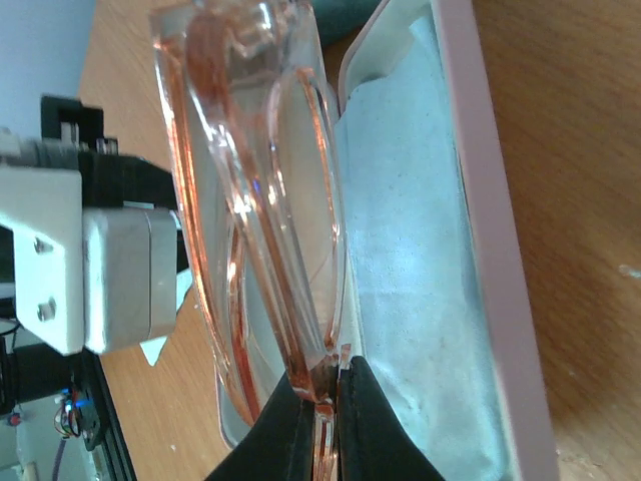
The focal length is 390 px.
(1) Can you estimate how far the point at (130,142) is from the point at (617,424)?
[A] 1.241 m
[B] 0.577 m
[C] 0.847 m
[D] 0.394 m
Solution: D
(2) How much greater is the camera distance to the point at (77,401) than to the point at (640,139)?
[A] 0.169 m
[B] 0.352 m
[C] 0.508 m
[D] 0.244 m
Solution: B
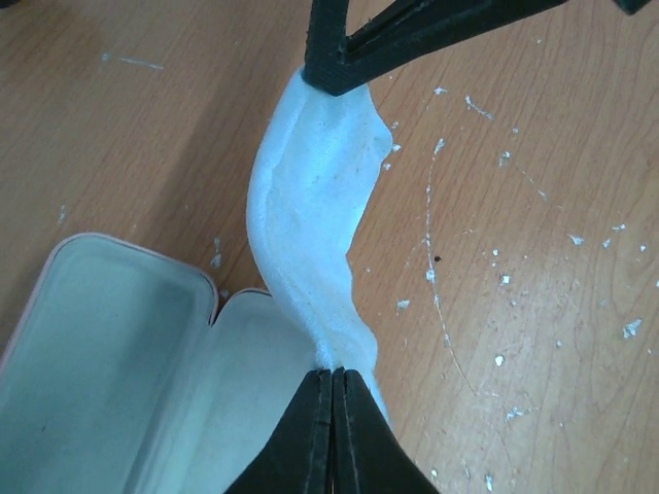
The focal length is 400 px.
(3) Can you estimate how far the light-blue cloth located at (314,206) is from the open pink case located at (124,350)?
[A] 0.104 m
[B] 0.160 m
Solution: A
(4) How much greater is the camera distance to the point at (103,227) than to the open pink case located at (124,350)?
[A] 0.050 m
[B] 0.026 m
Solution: B
